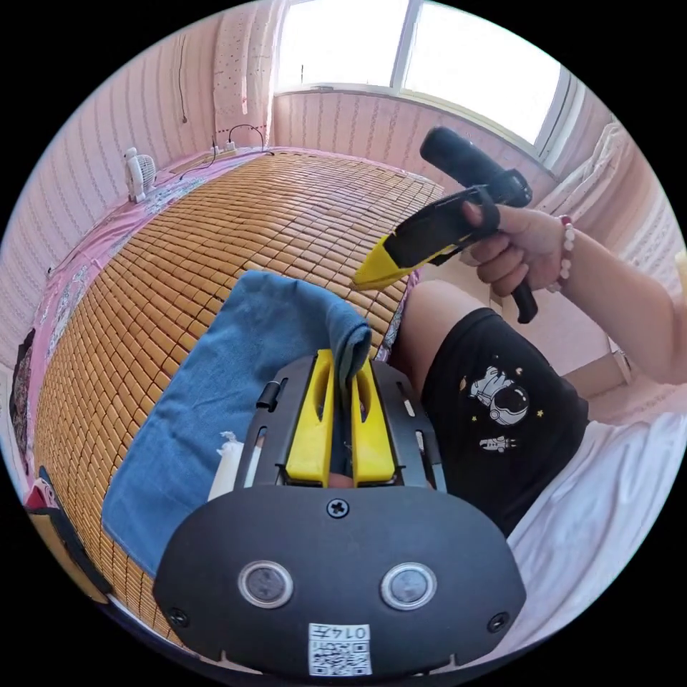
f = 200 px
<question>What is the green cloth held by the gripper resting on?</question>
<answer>The cloth is blue, not green; it rests on the bamboo mat.</answer>
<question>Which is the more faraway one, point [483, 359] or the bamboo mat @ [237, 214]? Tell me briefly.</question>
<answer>The bamboo mat @ [237, 214] is deeper.</answer>
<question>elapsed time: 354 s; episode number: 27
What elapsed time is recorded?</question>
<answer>354 s</answer>
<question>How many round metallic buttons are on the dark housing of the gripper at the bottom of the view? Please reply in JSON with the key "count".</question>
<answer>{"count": 2}</answer>
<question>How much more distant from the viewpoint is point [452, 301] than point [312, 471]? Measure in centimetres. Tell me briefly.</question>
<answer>Point [452, 301] is 23.9 cm farther back.</answer>
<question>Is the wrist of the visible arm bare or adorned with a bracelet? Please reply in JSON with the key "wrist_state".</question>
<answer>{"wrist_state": "adorned with a bracelet"}</answer>
